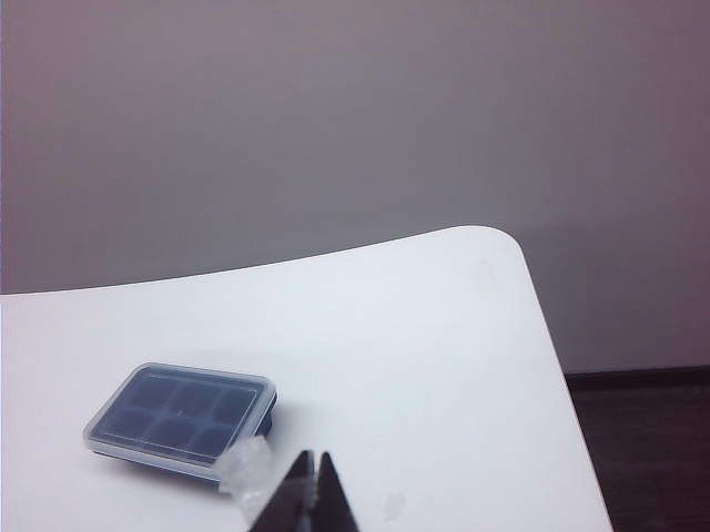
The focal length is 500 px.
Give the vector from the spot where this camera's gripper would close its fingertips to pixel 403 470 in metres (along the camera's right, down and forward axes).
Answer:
(0.034, 0.085, 0.205)

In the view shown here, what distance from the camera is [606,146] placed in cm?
74.9

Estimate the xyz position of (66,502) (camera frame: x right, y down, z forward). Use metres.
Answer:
(-0.191, 0.154, 0.327)

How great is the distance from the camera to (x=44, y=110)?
2.492ft

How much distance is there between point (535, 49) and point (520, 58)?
0.066 feet

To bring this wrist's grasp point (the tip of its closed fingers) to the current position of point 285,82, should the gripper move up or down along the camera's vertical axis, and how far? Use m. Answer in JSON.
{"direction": "up", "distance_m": 0.294}

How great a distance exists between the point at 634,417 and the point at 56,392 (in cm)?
112.5

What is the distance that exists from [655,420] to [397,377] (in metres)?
0.998

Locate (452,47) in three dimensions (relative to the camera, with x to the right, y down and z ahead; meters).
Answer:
(0.120, -0.288, 0.672)

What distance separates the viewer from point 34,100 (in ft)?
2.460

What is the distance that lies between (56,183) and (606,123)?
0.868 meters

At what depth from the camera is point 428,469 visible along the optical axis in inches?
11.71

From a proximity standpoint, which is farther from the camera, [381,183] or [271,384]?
[381,183]

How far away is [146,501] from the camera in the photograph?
31.8 centimetres

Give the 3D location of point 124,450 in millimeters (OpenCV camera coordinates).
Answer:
(-145, 114, 311)

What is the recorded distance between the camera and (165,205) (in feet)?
2.812

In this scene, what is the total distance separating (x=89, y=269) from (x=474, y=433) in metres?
0.879

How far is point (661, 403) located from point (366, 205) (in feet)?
2.714

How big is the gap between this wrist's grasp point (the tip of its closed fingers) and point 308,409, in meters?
0.263

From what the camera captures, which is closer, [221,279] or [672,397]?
[221,279]

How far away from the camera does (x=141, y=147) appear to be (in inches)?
31.10

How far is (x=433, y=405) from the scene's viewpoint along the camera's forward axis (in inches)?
13.05

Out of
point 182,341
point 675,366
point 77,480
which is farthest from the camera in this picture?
point 675,366

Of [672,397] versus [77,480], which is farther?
[672,397]

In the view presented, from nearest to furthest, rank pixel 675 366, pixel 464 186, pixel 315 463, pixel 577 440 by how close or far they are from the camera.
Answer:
1. pixel 315 463
2. pixel 577 440
3. pixel 464 186
4. pixel 675 366

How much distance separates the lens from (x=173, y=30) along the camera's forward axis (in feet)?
2.221

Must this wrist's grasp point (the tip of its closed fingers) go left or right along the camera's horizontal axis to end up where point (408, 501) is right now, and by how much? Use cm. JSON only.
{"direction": "right", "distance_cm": 3.6}
